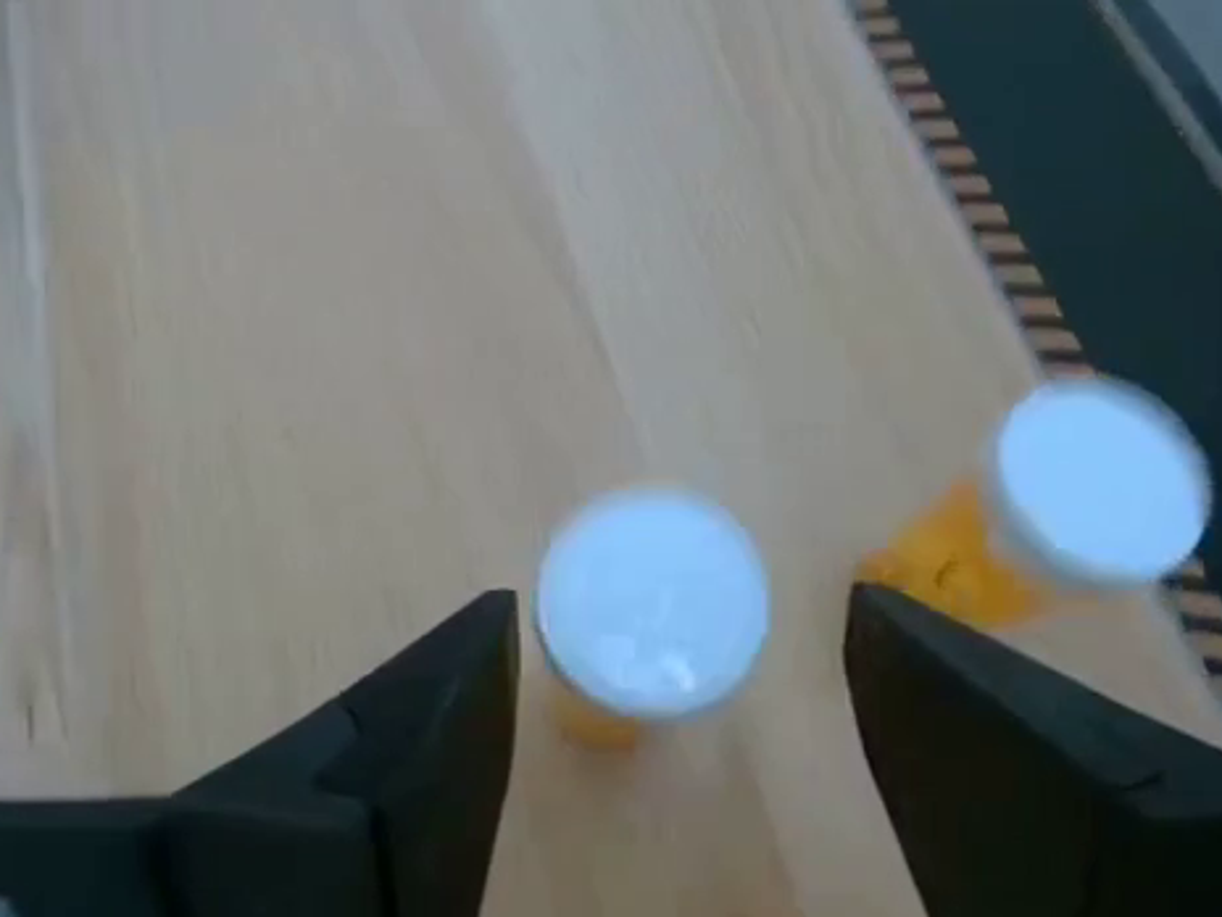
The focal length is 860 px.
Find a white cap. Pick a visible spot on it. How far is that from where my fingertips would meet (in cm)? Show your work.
Where the fingertips would meet: pixel (685, 624), depth ≈ 10.9 cm
White cap: pixel (654, 581), depth ≈ 9.5 cm
Forward = object depth − fingertip depth = 9.5 − 10.9 = -1.4 cm
Right of the fingertips ≈ -0.5 cm
Down from the fingertips ≈ -0.7 cm
Straight-line distance = √(forward² + right² + down²) = √((-1.4)² + (-0.5)² + (-0.7)²) = 1.6 cm
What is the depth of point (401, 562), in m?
0.16
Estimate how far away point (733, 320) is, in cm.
18.0
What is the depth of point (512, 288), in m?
0.18
